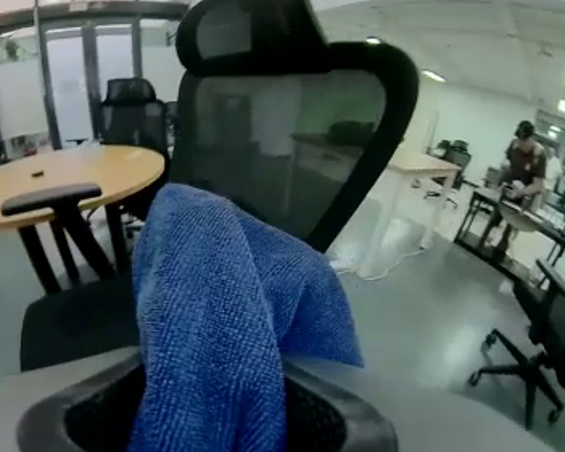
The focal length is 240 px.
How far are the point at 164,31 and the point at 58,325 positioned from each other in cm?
487.2

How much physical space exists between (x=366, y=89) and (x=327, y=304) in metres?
0.249

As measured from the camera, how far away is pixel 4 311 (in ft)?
2.537

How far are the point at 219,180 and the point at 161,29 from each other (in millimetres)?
4730

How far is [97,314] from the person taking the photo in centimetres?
44.7

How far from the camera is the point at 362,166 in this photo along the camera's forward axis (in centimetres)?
26.5

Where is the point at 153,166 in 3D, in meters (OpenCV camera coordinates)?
(-0.496, -0.243, 0.845)

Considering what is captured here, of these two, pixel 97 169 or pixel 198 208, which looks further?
pixel 97 169

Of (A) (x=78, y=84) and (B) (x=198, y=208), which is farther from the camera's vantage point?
(A) (x=78, y=84)

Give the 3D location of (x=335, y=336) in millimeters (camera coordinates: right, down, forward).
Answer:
(27, 52, 112)

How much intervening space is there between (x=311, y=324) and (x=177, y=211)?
3.09 inches

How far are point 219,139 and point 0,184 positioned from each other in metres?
0.949

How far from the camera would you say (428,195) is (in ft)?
13.170

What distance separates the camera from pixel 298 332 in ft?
0.350

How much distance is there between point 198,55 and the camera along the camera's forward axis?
1.315ft

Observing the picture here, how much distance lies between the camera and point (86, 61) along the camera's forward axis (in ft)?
8.844

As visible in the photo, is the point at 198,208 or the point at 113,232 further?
the point at 113,232

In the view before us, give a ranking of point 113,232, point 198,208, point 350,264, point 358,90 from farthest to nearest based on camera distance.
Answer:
point 350,264 → point 113,232 → point 358,90 → point 198,208

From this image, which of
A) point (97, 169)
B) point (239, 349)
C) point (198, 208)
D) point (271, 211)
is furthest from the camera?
point (97, 169)

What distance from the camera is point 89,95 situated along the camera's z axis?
9.752 feet

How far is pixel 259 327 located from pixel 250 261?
2.6 cm

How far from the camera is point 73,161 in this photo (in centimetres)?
81.8

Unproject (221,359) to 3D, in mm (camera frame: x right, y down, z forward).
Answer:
(-17, 42, 69)
